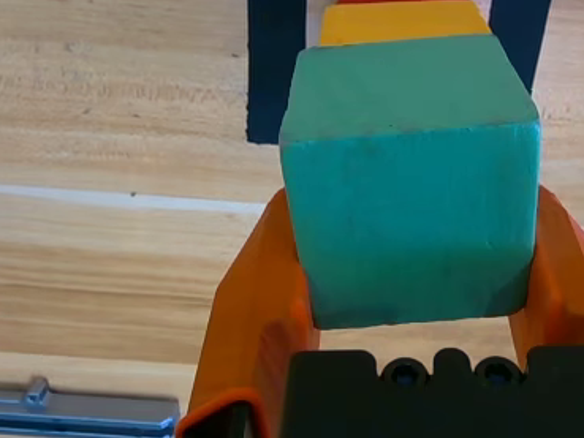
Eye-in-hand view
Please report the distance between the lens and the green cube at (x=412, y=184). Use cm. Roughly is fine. 10 cm.
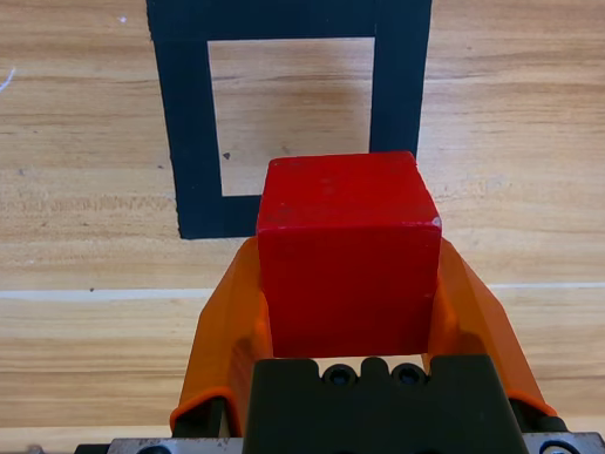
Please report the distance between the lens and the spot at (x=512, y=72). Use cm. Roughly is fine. 18 cm.
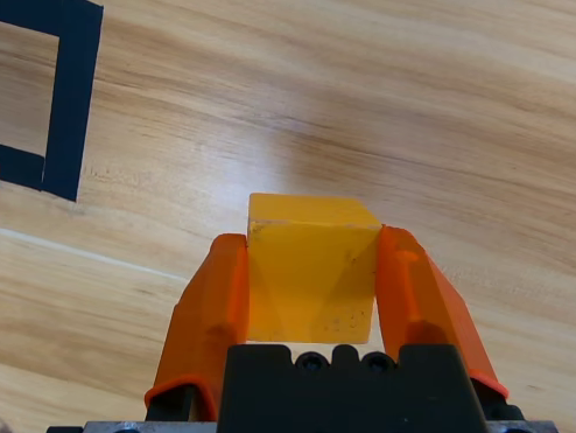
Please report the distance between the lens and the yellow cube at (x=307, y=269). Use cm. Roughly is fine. 14 cm.
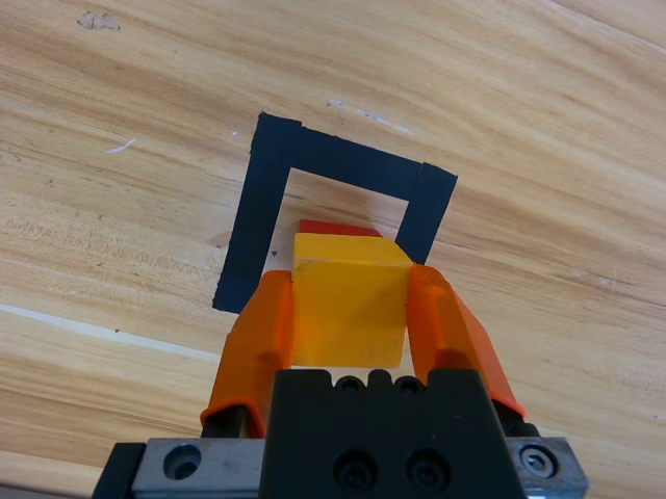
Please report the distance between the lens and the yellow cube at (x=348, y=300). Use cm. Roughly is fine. 14 cm.
